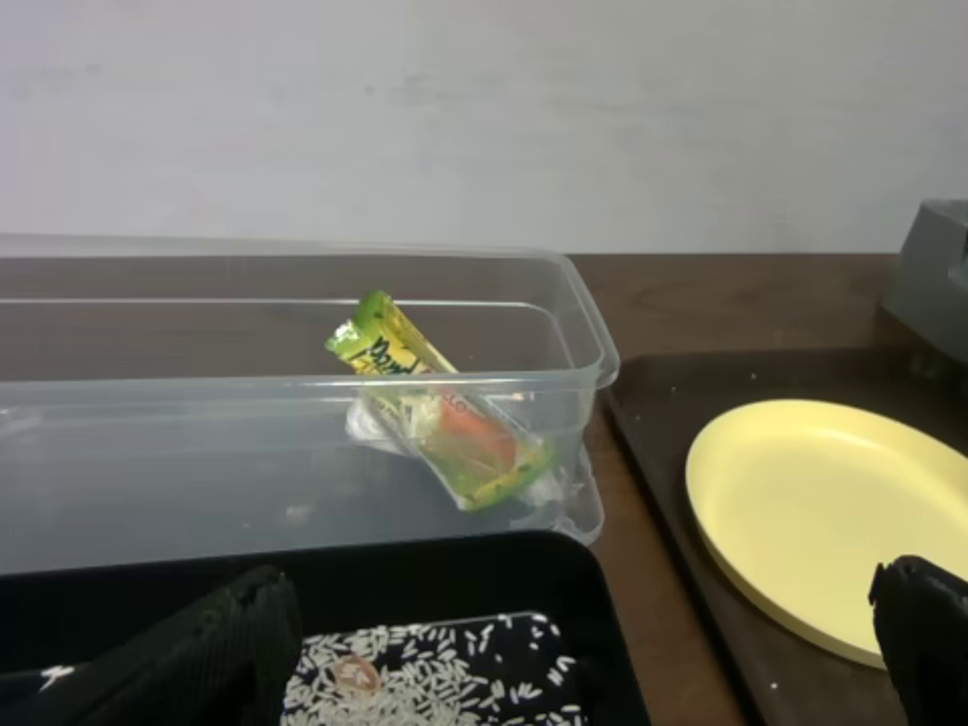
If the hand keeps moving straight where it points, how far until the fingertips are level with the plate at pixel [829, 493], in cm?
approximately 22.8 centimetres

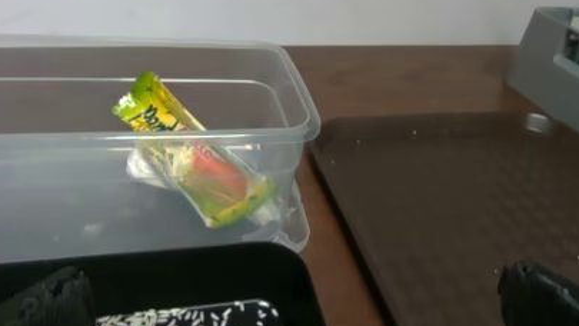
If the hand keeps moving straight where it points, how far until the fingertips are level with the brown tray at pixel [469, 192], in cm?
approximately 26.2 centimetres

